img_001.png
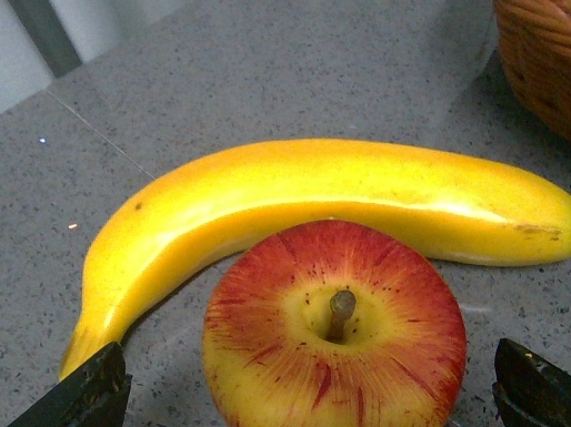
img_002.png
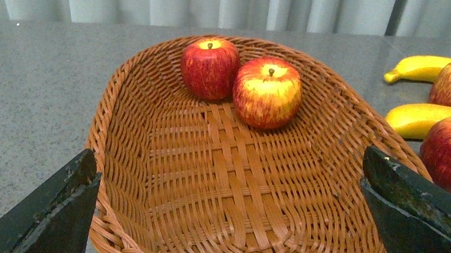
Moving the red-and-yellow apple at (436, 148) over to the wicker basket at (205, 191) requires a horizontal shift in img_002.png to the left.
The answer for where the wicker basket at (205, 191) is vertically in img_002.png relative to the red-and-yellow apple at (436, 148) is down.
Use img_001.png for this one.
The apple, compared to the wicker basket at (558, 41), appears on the left side in the image.
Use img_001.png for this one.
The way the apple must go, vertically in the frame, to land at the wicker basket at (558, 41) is up.
